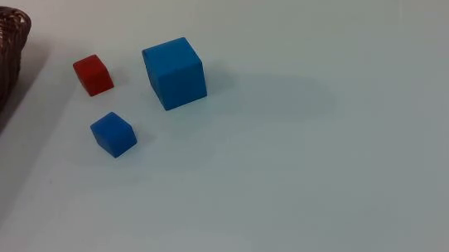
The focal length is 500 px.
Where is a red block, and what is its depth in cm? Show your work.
Location: (93, 74)
Edge pixels: (85, 58), (101, 92)
Apparent size = sqrt((101 - 85)^2 + (92 - 58)^2) = 38 px
True size: about 4.0 cm
Depth = focal length * true size / apparent size = 500 * 4.0 / 38 = 52.6 cm
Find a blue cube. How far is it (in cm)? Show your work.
Location: (174, 65)
Edge pixels: (166, 42), (185, 103)
Apparent size = sqrt((185 - 166)^2 + (103 - 42)^2) = 64 px
True size: about 6.7 cm
Depth = focal length * true size / apparent size = 500 * 6.7 / 64 = 52.3 cm
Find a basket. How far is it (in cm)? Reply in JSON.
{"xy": [15, 23], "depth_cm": 54.2}
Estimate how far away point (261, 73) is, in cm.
58.9
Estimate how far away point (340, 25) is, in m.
0.648
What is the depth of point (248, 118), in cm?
54.1
